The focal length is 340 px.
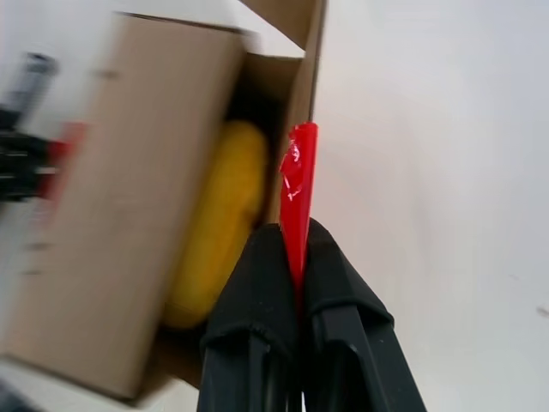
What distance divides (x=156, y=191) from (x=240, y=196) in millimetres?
38

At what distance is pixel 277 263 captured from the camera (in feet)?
0.22

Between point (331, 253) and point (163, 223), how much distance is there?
0.08 m

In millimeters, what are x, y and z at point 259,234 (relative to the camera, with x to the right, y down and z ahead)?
(-2, 8, 77)

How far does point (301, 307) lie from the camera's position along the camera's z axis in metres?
0.06

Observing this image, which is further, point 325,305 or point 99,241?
point 99,241

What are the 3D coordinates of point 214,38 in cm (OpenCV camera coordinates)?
(-2.2, -6.7, 13.8)

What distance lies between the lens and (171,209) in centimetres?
12.7

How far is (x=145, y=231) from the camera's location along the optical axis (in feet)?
0.41

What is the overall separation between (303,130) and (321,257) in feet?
0.10

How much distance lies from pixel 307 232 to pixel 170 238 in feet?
0.23

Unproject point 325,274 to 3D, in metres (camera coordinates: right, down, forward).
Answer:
(0.011, 0.014, 0.063)

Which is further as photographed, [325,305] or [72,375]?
[72,375]

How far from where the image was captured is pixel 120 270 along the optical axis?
0.399 feet

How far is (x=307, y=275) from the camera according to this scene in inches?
2.53

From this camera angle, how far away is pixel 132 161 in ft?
0.43

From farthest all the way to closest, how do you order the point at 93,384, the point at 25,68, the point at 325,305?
the point at 25,68 > the point at 93,384 > the point at 325,305

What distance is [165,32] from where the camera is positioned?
0.14 meters

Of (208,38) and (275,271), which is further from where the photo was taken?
(208,38)

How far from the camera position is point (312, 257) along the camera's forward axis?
6.7 cm

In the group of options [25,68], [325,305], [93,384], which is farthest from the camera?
[25,68]
